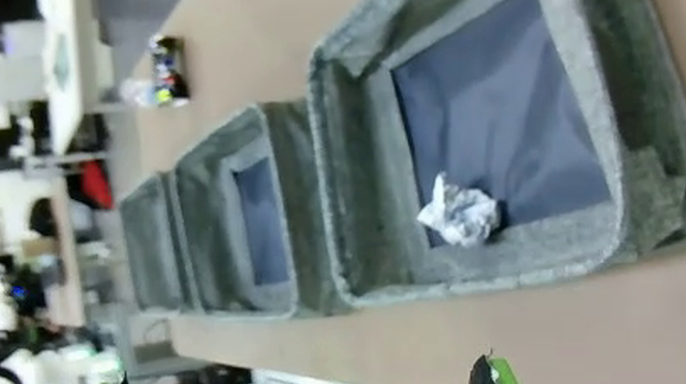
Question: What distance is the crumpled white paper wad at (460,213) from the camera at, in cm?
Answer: 44.4

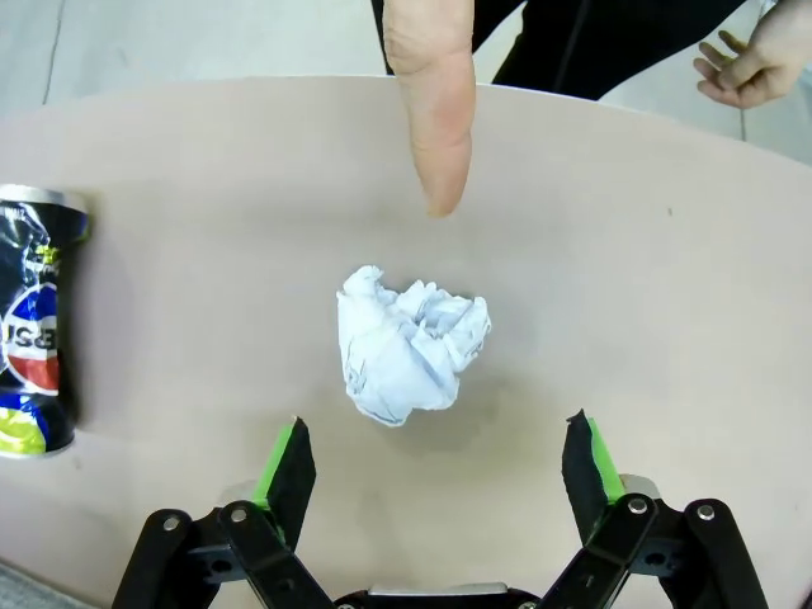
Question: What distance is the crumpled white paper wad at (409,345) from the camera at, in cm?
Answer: 16.0

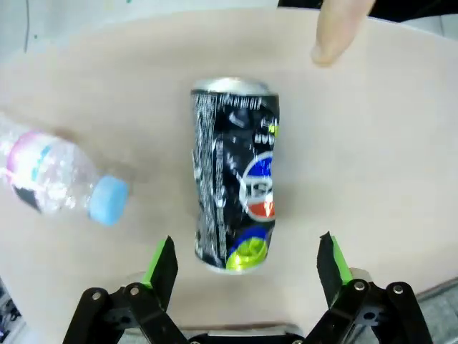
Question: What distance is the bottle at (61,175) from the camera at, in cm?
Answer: 14.1

